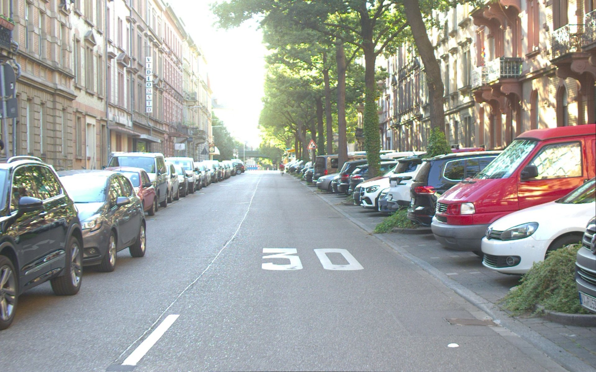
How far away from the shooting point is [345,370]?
815 centimetres

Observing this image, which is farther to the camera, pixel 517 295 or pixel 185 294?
pixel 185 294

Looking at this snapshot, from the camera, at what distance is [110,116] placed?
58.3 meters

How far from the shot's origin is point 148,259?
17616 mm

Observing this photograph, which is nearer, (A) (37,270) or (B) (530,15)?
(A) (37,270)

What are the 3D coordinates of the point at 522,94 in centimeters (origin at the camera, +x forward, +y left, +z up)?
(4620, -986, 380)

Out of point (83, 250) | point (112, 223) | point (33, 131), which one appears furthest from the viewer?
point (33, 131)

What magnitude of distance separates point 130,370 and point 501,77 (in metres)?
39.6

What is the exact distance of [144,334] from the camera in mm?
9760

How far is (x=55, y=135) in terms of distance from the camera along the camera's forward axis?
44390mm

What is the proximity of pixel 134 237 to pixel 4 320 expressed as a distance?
21.6ft

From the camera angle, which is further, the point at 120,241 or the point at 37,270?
the point at 120,241

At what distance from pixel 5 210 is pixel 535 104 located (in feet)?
116

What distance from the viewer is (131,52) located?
65.8 meters

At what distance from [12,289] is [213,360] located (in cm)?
281

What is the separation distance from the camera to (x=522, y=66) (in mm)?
44369

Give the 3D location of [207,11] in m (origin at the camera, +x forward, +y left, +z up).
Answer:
(37.95, 3.15, 6.07)

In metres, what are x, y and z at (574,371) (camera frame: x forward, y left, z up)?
(8.10, -2.12, -1.43)

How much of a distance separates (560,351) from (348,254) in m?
9.77

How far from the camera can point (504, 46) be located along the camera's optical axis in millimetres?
50188

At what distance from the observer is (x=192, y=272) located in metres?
15.3

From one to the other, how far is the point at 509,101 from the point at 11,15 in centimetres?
2278

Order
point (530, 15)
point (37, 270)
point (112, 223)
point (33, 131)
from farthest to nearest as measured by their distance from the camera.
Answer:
point (530, 15), point (33, 131), point (112, 223), point (37, 270)
